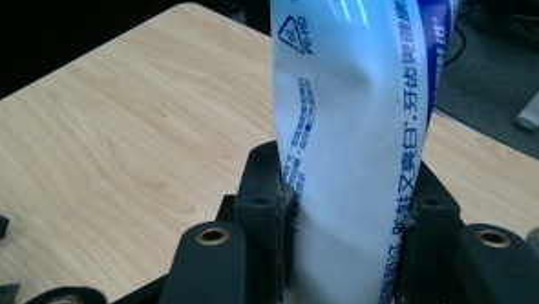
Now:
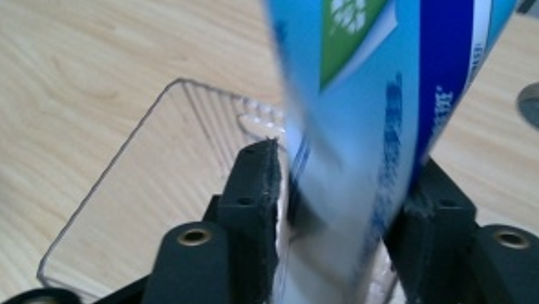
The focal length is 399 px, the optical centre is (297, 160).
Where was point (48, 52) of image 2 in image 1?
[103, 131]
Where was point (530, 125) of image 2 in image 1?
hidden
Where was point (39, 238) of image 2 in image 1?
out of view
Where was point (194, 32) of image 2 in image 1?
[239, 131]
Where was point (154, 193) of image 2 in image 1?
hidden
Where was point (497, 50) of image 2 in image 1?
[509, 189]
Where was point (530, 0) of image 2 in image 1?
[529, 95]
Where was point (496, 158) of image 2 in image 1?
hidden
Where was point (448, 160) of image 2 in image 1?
hidden
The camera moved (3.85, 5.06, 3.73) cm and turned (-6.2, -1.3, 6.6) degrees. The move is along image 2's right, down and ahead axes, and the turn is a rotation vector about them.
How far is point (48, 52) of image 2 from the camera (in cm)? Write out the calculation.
In image 1: (103, 131)
Lens distortion: small
With the camera's turn undone = (103, 131) rotated by (6.2, 1.3, -6.6) degrees = (108, 110)
Disparity in x = 108 - 48 = 60 px
Pixels from centre = 108 - 297 = -189 px
Depth = (focal length * move right - pixels from centre * move ahead) / disparity = (399 * 3.85 - (-189) * 3.73) / 60 = (1536.15 - (-704.97)) / 60 = 2241.12 / 60 = 37.4 cm
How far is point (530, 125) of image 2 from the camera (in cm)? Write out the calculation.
In image 1: hidden, so can't triangulate
Depth ≈ 26.4 cm
